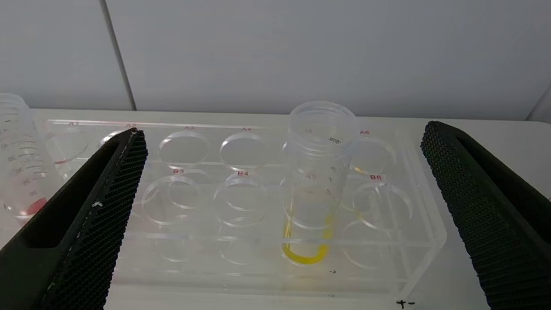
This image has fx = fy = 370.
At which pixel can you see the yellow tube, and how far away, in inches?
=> (317, 180), 6.6 inches
